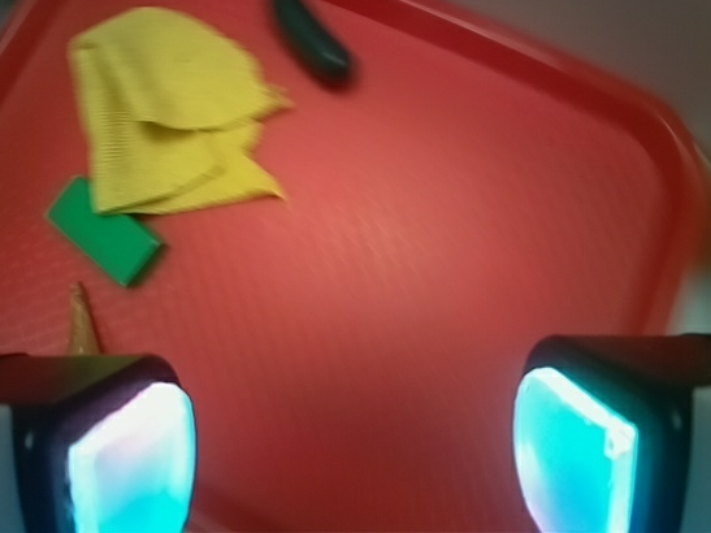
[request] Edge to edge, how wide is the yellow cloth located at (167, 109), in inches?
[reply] 4.4 inches, roughly.
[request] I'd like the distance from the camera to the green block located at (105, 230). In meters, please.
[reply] 0.223 meters, roughly.
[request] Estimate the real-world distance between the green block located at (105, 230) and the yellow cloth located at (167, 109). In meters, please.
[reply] It comes to 0.073 meters.
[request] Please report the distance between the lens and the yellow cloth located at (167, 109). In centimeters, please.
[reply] Depth: 23.2 centimeters.
